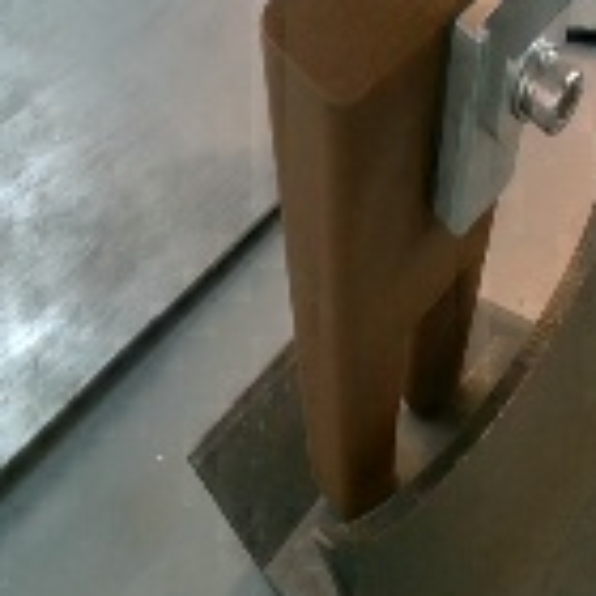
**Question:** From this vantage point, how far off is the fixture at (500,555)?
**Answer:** ~7.1 inches.

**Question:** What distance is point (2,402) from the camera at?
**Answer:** ~13.3 inches.

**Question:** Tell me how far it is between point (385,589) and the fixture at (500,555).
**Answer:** ~1.8 inches.

